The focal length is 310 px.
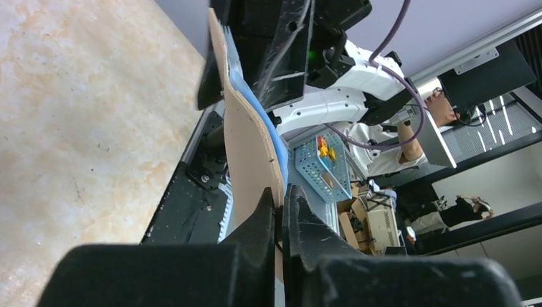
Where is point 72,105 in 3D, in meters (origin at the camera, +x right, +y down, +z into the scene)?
(-0.255, -0.061, 0.408)

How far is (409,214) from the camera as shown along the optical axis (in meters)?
4.713

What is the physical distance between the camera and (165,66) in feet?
2.018

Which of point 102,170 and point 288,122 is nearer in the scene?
point 102,170

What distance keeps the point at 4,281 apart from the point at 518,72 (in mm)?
1107

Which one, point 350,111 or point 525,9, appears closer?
point 350,111

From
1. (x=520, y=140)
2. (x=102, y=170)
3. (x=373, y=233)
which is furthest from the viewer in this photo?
(x=520, y=140)

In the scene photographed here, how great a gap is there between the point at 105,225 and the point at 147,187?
87 millimetres

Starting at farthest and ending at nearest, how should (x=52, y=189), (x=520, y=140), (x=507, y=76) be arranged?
(x=520, y=140)
(x=507, y=76)
(x=52, y=189)

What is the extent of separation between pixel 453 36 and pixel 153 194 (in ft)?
2.467

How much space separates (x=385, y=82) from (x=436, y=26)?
0.333 meters

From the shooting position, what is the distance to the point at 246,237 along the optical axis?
0.288ft

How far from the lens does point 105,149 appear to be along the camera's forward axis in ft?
1.381

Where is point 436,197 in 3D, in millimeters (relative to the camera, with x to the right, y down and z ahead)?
(2544, 676, 4608)

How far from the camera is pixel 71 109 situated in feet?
1.323

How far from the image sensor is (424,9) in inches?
26.93

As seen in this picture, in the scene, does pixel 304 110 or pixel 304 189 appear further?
pixel 304 189

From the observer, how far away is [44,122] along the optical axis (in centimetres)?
36.9

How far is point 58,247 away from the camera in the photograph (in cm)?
32.4

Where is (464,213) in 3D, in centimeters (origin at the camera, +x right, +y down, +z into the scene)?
(262.9, 81.2, 404.9)

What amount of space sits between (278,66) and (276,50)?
17 mm

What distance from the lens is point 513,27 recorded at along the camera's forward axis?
688 millimetres

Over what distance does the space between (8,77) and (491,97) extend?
1.044 meters
